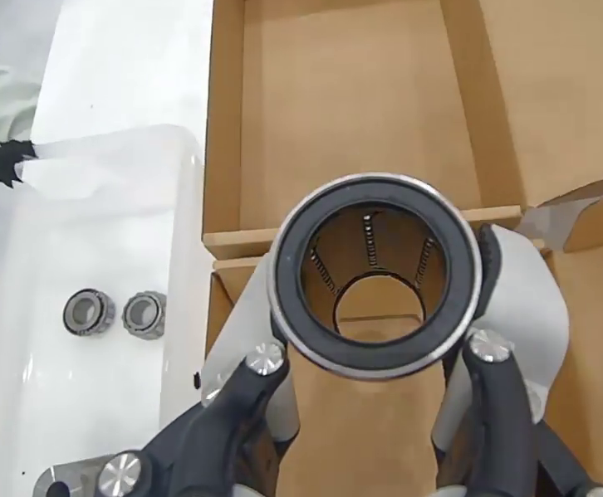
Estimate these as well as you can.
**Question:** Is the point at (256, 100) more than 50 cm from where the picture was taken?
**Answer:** No.

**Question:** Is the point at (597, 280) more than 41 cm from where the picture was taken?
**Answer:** No.

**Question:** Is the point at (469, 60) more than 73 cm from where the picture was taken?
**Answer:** No.

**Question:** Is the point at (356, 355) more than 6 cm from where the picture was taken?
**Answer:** Yes.

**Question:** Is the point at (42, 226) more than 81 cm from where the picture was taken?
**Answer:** No.

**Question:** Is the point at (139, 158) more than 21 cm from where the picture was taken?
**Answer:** Yes.

